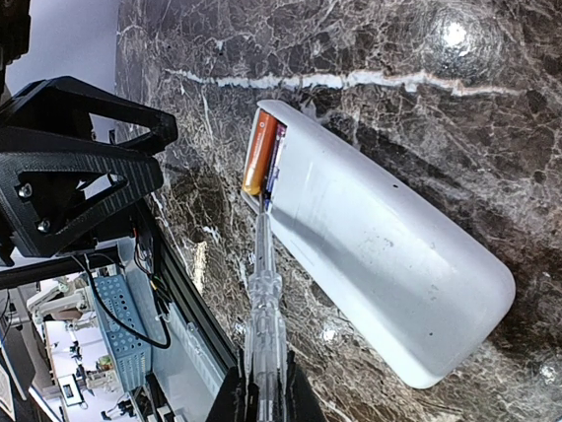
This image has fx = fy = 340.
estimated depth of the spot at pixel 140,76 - 0.345 meters
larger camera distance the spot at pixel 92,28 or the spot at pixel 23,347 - the spot at pixel 23,347
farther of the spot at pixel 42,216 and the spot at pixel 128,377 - the spot at pixel 128,377
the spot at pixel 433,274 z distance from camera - 0.089 meters
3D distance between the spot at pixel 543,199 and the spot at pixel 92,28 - 0.586 meters
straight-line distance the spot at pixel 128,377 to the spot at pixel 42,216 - 0.682 meters
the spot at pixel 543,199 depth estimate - 0.074 meters
